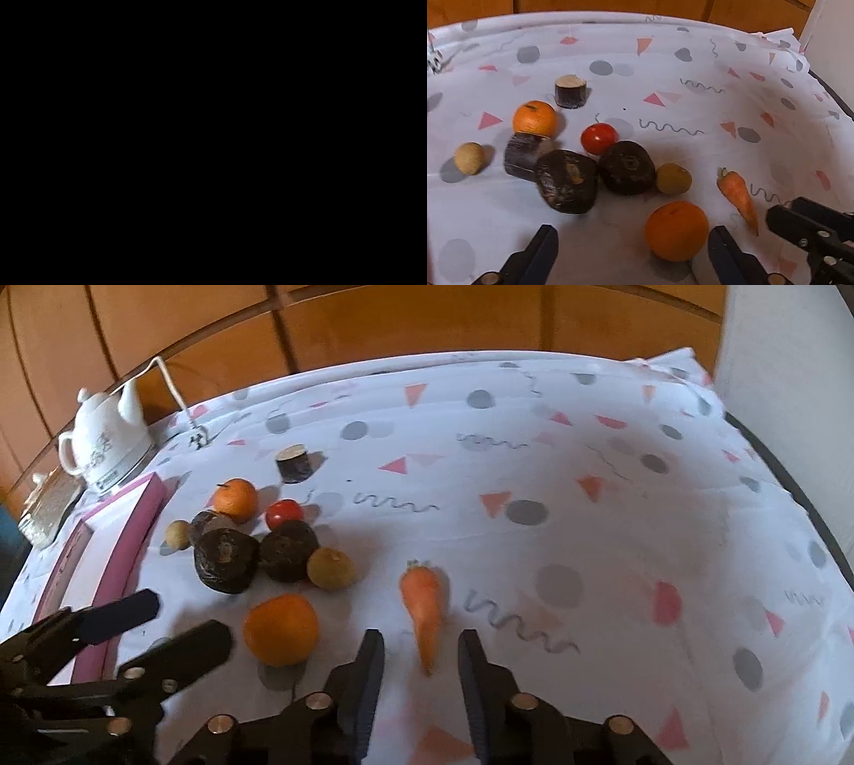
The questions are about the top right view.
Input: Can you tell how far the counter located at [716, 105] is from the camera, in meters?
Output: ~0.306 m
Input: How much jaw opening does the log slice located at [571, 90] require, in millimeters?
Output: ~36 mm
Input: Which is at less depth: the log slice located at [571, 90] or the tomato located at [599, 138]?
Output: The tomato
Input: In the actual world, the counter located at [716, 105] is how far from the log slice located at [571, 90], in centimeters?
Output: ~18.3 cm
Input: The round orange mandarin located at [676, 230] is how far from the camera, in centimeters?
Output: ~14.3 cm
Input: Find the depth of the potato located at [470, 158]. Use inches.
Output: ~6.5 in
